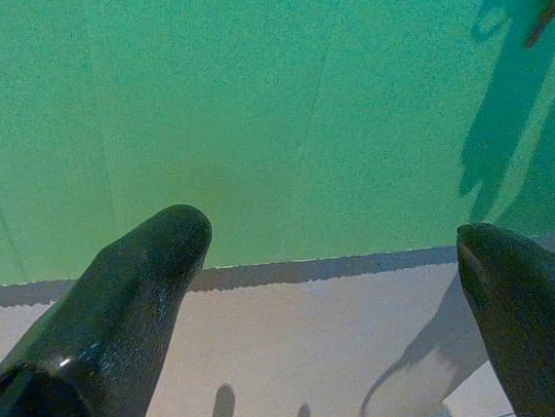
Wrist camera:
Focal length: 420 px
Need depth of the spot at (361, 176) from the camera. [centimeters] About 21.0 cm
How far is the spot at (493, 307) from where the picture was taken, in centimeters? About 8.1 cm
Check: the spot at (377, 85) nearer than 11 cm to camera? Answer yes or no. No
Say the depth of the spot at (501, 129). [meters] About 0.206 m
